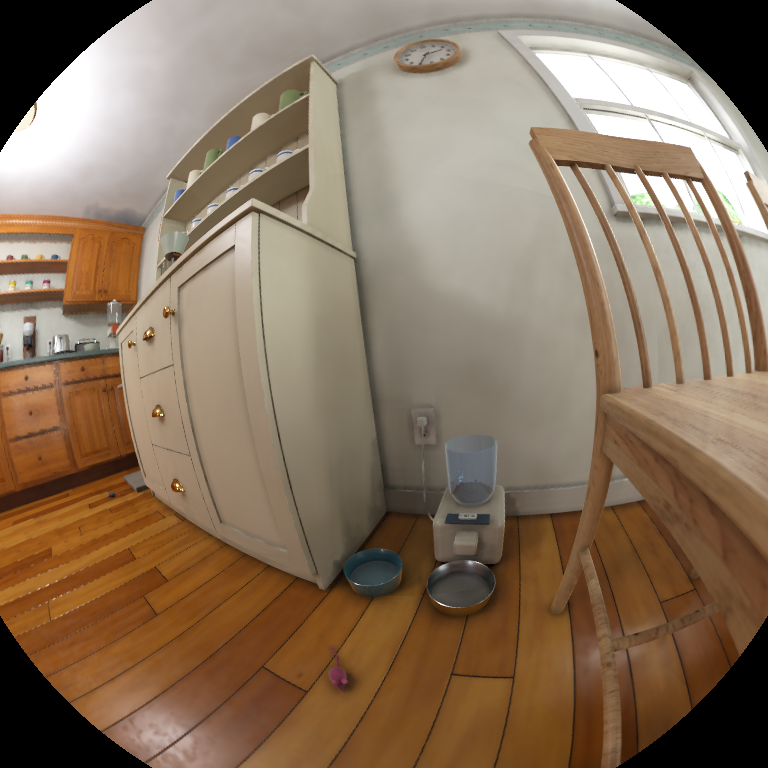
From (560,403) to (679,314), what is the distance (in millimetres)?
512

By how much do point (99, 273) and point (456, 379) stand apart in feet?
9.142

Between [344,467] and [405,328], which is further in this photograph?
[405,328]

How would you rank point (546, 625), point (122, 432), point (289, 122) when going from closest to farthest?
point (546, 625) → point (289, 122) → point (122, 432)

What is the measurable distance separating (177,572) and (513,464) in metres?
1.067

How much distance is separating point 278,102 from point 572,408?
1.824 m

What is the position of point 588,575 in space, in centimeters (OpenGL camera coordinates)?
(28.0, -26.3, -22.7)

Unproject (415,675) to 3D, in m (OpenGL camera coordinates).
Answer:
(0.054, -0.497, -0.264)

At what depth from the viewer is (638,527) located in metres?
0.432

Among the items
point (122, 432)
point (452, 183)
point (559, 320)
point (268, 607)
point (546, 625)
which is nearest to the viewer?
point (546, 625)

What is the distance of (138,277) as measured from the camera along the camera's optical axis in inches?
64.08

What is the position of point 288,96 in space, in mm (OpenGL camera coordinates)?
(-395, 1189, -605)

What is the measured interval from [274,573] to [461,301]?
91.3cm

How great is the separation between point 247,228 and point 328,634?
0.831m

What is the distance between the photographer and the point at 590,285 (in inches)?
9.71

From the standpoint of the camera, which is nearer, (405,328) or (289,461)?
(289,461)

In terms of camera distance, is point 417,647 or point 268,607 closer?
point 417,647

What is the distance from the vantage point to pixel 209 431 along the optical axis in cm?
55.9

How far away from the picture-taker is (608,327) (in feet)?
0.777

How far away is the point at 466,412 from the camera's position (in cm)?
74.2

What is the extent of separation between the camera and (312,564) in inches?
19.52

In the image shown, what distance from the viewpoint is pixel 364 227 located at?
2.558 ft

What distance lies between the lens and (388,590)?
48.7 cm
